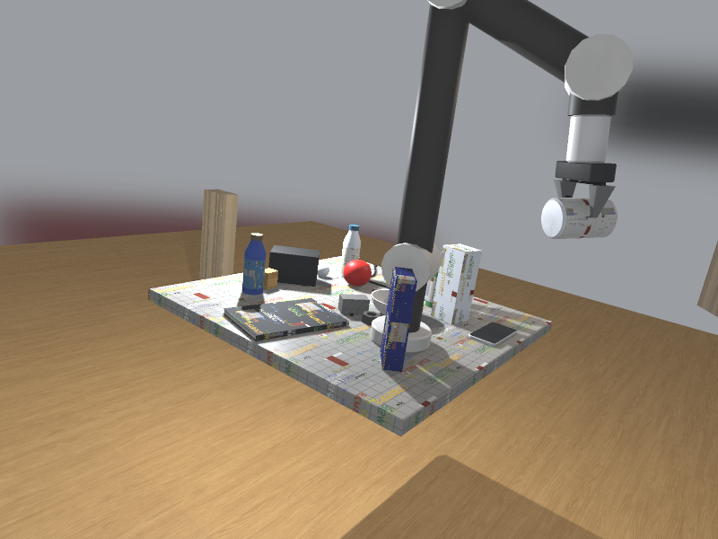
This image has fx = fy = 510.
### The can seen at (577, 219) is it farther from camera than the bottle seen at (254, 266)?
No.

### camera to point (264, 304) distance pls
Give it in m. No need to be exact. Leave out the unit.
1.2

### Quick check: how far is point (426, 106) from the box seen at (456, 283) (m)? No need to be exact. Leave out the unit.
0.4

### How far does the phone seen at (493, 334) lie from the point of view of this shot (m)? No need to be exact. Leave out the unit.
1.2

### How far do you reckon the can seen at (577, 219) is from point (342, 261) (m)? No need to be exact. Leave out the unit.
0.8

